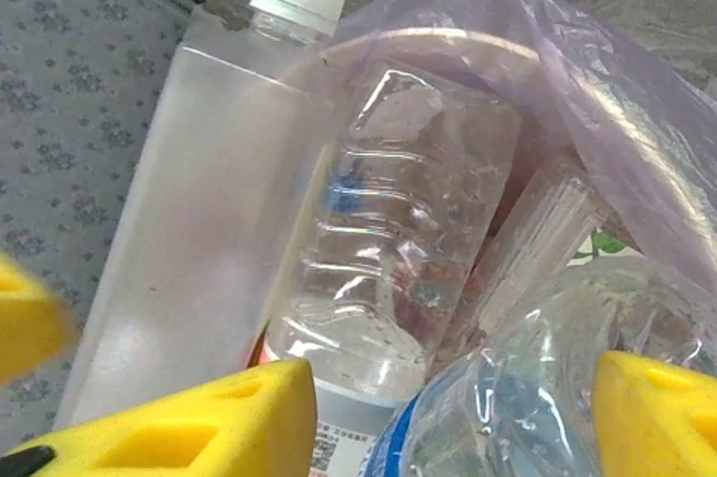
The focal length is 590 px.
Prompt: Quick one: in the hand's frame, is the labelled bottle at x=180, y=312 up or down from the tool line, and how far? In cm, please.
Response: down: 5.7

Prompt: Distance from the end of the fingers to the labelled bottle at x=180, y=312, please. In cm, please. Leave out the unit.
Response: 13.7

